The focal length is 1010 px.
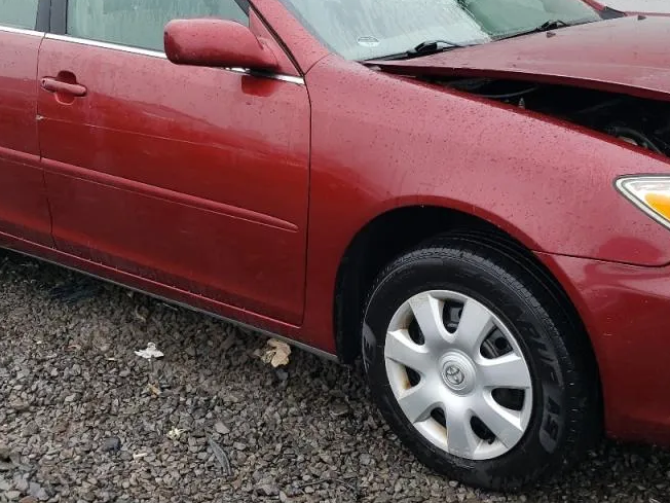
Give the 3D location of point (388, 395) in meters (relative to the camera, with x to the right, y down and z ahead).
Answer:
(0.15, 0.40, 2.84)

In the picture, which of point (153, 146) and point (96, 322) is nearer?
point (153, 146)

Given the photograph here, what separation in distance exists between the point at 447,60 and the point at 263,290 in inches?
34.5

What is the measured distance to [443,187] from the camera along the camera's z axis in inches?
100

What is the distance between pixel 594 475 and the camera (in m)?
2.81

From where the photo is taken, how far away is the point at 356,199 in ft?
8.89

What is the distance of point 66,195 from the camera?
11.5ft

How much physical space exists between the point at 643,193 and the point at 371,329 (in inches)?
34.6

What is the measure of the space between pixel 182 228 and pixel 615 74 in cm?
140

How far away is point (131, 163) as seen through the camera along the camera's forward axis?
3.23 metres

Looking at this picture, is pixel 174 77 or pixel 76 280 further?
pixel 76 280

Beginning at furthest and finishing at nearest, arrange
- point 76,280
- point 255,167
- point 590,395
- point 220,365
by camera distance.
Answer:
point 76,280 > point 220,365 > point 255,167 > point 590,395

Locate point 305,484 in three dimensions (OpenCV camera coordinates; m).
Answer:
(-0.08, 0.65, 2.85)

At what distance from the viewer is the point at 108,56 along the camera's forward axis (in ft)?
10.8

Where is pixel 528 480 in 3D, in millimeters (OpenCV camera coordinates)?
(505, 595, 2632)

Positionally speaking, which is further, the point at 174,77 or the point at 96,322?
the point at 96,322

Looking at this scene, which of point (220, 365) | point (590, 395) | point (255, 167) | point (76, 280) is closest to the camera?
point (590, 395)

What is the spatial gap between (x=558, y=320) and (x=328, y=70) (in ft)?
3.10

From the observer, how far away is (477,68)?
2624 mm

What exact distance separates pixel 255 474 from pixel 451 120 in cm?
115

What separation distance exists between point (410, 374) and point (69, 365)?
1.39 metres

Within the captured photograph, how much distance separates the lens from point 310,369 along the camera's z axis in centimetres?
351

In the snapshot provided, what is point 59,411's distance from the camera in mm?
3299
